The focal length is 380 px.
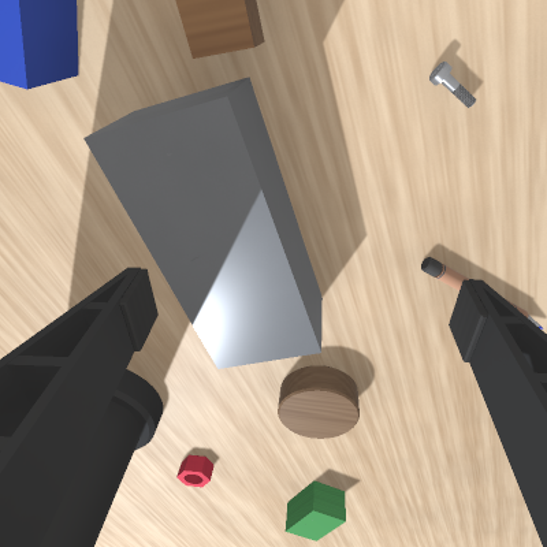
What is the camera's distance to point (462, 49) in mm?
144

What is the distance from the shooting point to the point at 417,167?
0.583 ft

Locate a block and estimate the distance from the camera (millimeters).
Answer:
(218, 222), 160 millimeters

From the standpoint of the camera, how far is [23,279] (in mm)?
255

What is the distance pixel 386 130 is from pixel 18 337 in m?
0.283

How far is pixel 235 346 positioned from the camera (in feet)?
0.674

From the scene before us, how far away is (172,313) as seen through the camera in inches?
10.18

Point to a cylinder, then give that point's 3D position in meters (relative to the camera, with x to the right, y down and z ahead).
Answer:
(319, 402), at (0.032, 0.086, 0.265)

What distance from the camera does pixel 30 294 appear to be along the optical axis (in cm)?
26.2

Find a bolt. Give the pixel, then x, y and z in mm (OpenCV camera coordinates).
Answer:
(451,84), at (76, -81, 147)

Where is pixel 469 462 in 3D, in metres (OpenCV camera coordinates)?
(0.169, 0.161, 0.327)

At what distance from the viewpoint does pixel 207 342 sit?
206mm

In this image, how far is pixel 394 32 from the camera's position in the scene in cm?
14.4

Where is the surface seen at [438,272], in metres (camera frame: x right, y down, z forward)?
(0.092, -0.001, 0.203)

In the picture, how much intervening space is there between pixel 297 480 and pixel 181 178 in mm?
323

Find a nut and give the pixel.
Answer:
(196, 467)
